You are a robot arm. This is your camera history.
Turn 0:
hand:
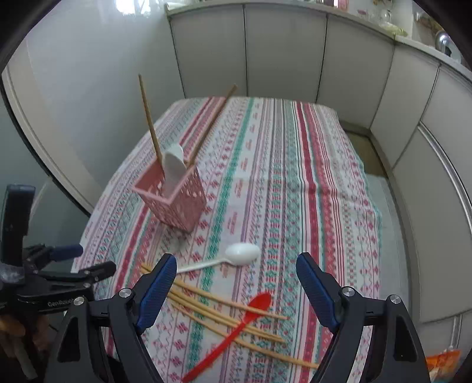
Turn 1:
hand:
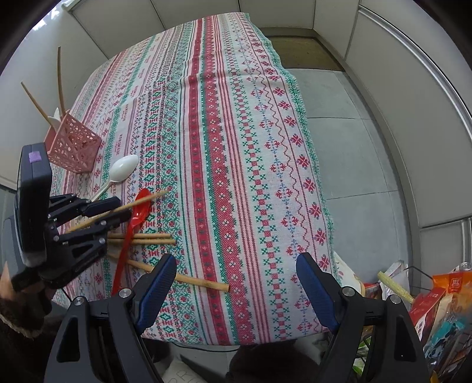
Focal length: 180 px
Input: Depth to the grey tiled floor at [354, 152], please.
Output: 19.8 inches.
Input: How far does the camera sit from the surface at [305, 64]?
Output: 24.2 inches.
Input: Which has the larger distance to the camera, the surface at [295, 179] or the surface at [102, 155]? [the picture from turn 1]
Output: The surface at [102, 155].
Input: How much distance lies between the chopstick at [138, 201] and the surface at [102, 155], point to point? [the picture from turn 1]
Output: 5.6 inches.
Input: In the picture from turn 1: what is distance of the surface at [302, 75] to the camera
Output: 23.5 inches.
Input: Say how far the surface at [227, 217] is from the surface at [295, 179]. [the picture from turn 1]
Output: 3.4 inches.
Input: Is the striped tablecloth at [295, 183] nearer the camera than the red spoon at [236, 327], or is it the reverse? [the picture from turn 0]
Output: The red spoon.
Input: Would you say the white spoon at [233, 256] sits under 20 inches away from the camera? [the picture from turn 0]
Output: Yep.
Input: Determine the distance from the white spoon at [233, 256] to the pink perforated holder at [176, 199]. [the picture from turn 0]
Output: 4.5 inches.
